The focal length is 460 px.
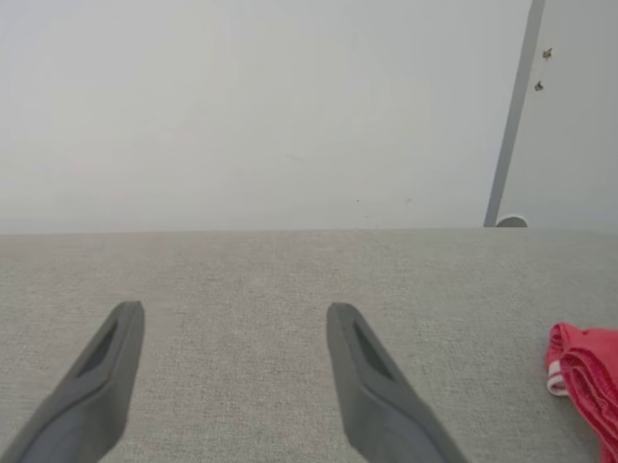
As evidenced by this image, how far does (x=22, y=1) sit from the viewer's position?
1.676 ft

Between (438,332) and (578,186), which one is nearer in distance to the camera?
(438,332)

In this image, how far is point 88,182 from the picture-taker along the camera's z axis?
2.009 feet

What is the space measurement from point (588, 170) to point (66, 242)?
0.665 meters

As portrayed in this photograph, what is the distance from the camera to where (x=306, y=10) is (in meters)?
0.529

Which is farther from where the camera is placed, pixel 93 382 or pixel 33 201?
pixel 33 201

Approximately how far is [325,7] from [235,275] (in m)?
0.329

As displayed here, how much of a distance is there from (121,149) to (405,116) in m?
0.361

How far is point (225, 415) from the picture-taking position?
0.789ft

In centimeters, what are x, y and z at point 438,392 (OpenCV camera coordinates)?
(7.1, 8.9, 26.3)

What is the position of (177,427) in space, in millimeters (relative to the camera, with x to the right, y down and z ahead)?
(-70, 105, 232)

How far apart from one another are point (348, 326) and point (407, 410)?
26mm

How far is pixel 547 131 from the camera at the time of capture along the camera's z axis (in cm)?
65.7

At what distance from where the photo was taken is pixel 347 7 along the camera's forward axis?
20.83 inches

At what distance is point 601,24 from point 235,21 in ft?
1.378

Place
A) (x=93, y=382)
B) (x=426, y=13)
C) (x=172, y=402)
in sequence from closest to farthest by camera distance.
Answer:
(x=93, y=382) < (x=172, y=402) < (x=426, y=13)

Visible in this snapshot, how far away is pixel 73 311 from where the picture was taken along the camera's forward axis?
0.318m

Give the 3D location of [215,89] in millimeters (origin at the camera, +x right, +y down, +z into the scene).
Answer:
(-114, -173, 564)

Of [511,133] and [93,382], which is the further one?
[511,133]

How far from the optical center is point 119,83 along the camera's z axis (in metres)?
0.556

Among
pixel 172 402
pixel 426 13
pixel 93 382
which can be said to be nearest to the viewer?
pixel 93 382

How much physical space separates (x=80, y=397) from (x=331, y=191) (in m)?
0.566

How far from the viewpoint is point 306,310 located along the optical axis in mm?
324
